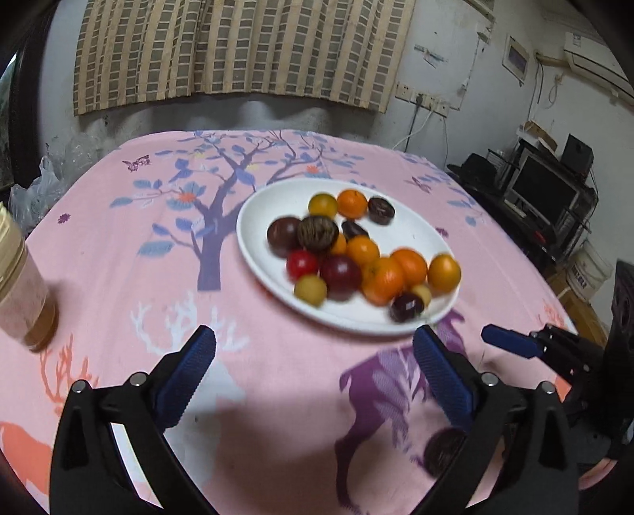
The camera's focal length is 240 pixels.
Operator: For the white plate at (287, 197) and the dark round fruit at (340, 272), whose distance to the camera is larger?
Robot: the white plate
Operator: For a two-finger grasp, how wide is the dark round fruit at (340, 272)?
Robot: 3.2 cm
